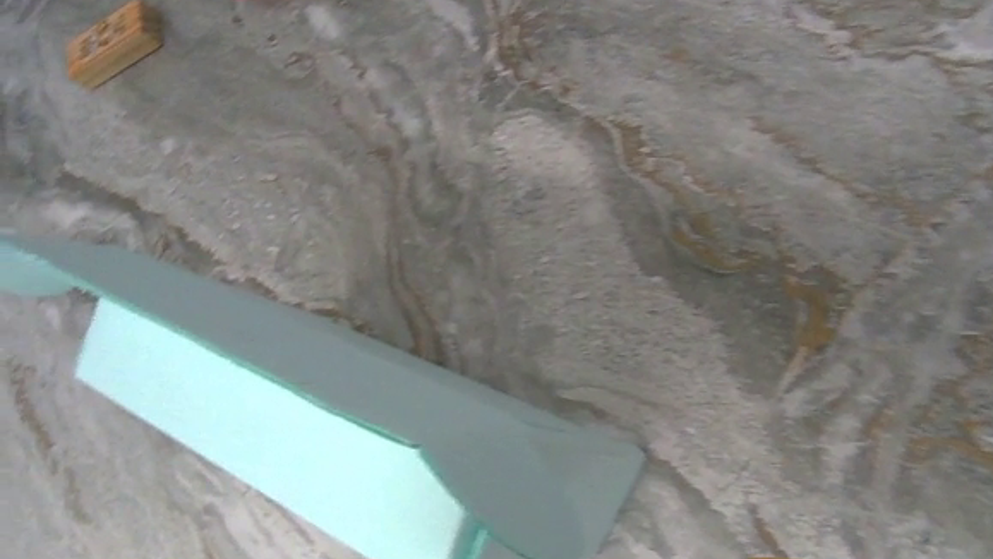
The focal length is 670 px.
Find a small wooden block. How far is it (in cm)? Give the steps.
Pixel: (127, 36)
Opposite edges: (68, 75), (158, 15)
Size in the image = sqrt((158 - 68)**2 + (75 - 15)**2) = 108 px
True size ~ 6.6 cm
Distance from the camera = focal length * true size / size in the image = 670 * 6.6 / 108 = 40.9 cm
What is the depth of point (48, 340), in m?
0.373
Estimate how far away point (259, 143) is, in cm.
35.0
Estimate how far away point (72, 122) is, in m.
0.414
